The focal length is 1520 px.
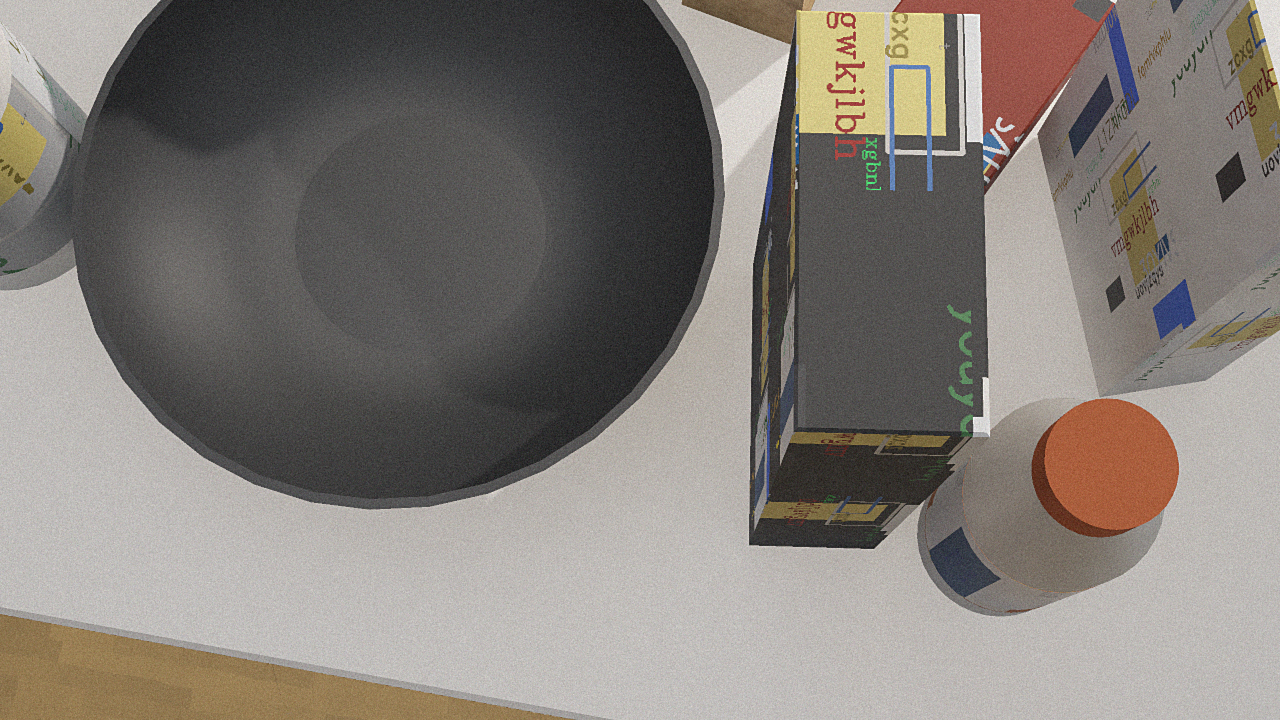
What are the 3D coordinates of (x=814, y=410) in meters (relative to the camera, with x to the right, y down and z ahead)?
(0.034, 0.010, 0.296)

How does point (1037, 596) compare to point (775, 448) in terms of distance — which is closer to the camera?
point (775, 448)

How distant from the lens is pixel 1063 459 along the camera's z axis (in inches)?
13.51

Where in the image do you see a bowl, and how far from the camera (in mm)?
(396, 233), 488 mm

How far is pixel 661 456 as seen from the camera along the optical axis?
47.3cm

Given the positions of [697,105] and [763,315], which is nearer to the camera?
[763,315]

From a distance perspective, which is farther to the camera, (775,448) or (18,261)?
(18,261)

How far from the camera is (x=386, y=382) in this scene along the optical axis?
0.475m

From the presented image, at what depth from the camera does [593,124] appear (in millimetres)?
487

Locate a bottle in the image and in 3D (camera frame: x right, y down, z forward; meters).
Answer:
(1049,505), at (0.094, 0.033, 0.349)

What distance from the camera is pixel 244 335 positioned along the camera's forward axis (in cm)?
47.3

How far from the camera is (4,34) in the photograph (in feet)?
1.379

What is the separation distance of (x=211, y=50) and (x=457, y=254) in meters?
0.099

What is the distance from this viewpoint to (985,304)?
0.301 metres

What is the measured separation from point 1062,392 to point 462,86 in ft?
0.708

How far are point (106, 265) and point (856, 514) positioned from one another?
23.1 centimetres

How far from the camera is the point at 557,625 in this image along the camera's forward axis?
18.14 inches

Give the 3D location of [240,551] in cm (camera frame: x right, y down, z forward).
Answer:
(-12.3, 5.9, 46.8)

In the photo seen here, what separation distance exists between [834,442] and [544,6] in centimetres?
23.1
